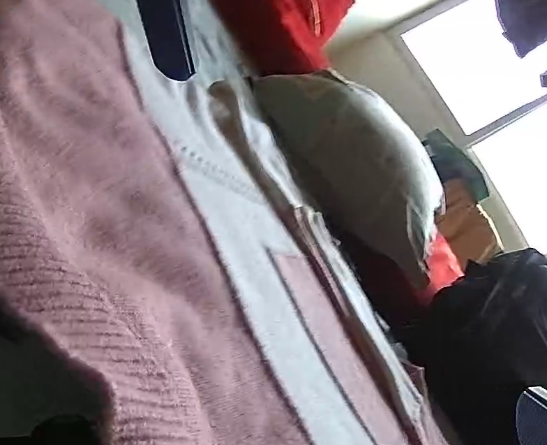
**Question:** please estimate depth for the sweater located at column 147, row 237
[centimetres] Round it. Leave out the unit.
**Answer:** 21

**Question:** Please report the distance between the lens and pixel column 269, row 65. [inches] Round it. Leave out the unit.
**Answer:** 41

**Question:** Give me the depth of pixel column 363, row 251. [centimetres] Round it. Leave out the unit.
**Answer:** 86

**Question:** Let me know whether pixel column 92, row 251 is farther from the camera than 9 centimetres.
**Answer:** yes

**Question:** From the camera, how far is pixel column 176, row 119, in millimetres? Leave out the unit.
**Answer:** 327

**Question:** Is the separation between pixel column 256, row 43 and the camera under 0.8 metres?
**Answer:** no

